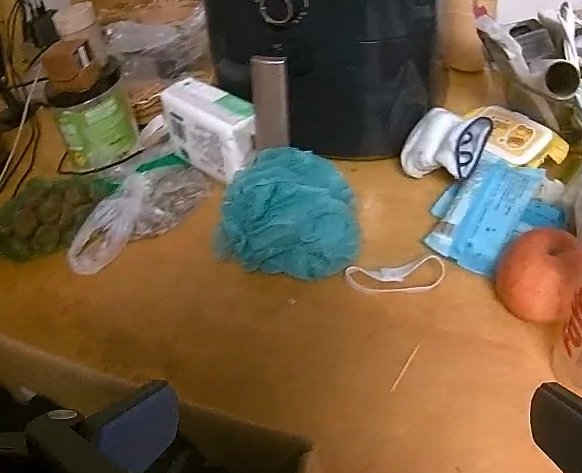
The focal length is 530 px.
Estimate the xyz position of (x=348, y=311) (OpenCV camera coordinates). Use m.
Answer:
(0.049, 0.063, 0.457)

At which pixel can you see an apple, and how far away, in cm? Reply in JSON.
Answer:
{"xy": [538, 278], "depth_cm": 39.0}

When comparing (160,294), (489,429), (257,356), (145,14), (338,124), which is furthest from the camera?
(145,14)

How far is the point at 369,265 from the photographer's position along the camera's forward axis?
0.49 m

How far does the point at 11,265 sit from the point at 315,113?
374 mm

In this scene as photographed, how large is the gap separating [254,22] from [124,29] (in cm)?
32.7

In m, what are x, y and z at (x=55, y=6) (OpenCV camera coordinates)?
(-0.557, -0.529, 1.095)

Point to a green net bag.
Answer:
[39,216]

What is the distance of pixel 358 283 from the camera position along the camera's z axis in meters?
0.48

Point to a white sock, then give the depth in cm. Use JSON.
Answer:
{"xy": [437, 144], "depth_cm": 52.0}

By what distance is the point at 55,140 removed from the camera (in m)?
0.73

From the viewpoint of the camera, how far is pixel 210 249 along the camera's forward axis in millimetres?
531

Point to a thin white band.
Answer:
(397, 278)

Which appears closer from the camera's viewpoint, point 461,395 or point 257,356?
point 461,395

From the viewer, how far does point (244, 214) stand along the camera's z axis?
445 mm

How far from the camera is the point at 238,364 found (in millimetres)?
434

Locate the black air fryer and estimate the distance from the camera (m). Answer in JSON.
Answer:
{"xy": [328, 28], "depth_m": 0.479}

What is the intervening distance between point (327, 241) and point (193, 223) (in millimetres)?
173

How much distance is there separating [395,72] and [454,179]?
131 millimetres

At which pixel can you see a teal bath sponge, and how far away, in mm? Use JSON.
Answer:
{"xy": [288, 216], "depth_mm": 431}

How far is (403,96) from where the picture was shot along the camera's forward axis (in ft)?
1.77

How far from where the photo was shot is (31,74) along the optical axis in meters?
0.81

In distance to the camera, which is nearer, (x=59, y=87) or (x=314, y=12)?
(x=314, y=12)
